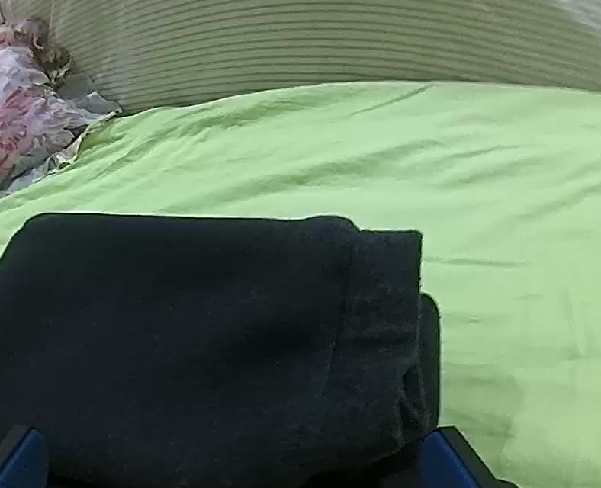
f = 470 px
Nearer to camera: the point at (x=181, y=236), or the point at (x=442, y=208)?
the point at (x=181, y=236)
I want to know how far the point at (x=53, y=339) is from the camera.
~17.6 centimetres
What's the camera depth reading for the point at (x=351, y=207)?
~32.5 centimetres
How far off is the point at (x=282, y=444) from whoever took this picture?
~12.5 centimetres
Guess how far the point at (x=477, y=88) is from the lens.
~40.7 centimetres
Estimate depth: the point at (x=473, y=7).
~37.5 centimetres
